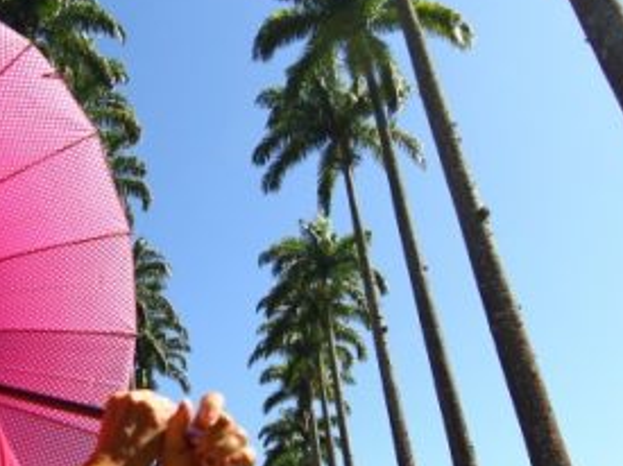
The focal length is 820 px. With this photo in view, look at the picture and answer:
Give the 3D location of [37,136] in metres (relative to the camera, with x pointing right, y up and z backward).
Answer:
(-0.63, 0.22, -1.81)

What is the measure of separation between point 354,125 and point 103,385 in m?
26.7

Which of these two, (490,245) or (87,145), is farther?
(490,245)

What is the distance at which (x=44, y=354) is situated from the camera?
1.89 meters

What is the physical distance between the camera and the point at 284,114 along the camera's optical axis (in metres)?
28.3

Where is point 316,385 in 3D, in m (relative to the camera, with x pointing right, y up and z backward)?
(-0.03, -7.41, -40.30)

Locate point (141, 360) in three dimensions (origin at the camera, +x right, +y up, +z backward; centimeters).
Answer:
(-667, -499, -3108)

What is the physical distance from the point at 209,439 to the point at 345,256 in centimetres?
3264

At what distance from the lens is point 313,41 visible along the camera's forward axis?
23.1 m

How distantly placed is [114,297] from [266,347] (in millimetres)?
37521

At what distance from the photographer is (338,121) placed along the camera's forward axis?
1113 inches

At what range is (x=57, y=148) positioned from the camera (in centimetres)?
186

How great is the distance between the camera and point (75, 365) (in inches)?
75.5

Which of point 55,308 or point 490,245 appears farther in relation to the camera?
point 490,245

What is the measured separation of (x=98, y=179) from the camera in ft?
6.37

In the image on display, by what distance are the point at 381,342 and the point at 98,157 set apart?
816 inches

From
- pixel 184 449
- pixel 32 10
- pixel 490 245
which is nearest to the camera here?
pixel 184 449

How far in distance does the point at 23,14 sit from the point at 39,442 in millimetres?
20173

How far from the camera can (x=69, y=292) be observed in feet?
6.24

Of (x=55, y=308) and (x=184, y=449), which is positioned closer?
(x=184, y=449)

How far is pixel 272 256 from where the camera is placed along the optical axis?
35.4m

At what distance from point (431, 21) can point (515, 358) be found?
11743mm

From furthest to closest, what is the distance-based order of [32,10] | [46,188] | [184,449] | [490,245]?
[32,10]
[490,245]
[46,188]
[184,449]
